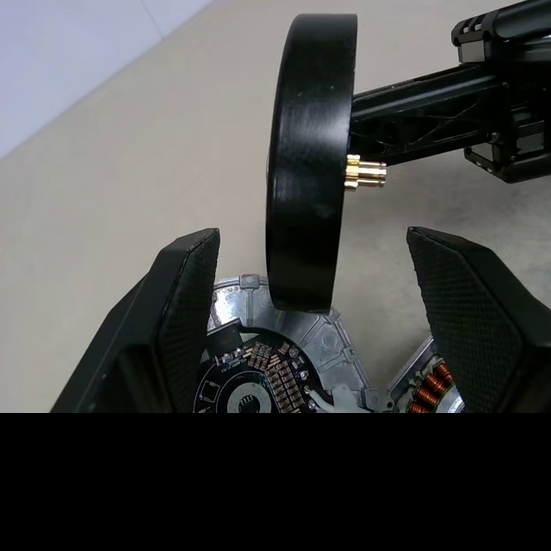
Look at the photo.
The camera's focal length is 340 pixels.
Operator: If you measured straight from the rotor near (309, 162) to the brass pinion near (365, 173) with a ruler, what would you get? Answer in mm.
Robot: 29
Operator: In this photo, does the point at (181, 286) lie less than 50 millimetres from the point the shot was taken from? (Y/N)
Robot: N
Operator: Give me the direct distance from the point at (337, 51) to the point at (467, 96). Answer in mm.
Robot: 56
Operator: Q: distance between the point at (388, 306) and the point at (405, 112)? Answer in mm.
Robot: 116
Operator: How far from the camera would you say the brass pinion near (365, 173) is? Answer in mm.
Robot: 99
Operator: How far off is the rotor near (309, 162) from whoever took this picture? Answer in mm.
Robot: 77
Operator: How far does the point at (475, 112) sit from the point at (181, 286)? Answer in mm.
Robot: 109
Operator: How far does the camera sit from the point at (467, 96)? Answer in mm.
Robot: 111
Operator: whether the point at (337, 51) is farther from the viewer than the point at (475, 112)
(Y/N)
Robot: N
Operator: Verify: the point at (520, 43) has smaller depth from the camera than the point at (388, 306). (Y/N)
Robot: Y
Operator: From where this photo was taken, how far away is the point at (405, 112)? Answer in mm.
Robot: 113
